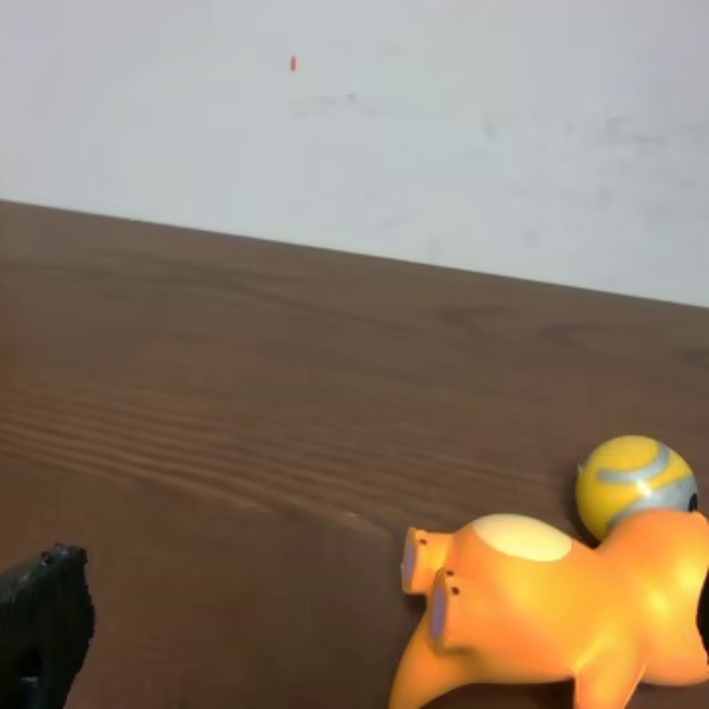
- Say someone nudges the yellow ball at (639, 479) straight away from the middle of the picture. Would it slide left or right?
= right
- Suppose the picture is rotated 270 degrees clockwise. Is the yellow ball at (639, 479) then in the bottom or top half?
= top
